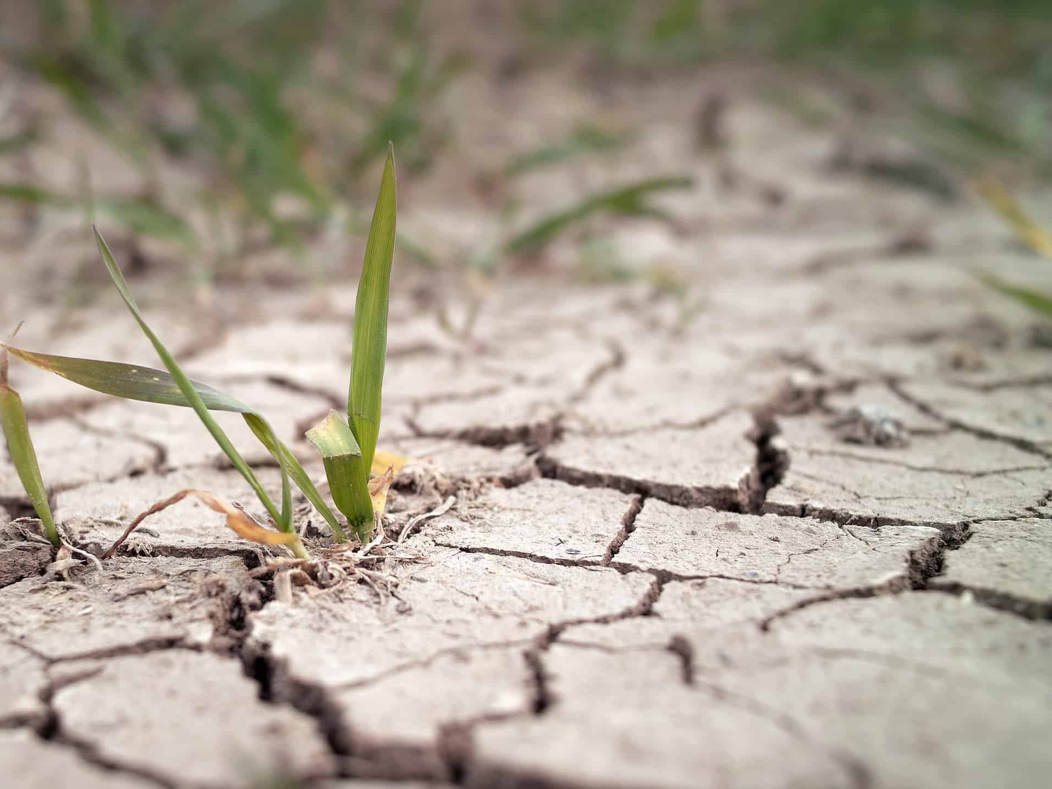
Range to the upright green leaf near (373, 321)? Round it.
Approx. 13 in
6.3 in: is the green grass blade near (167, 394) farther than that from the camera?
Yes
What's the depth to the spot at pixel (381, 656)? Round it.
Approx. 11 in
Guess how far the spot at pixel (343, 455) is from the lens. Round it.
Approx. 13 in
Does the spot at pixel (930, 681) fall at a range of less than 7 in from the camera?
No
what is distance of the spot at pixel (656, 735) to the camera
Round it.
Approx. 10 in
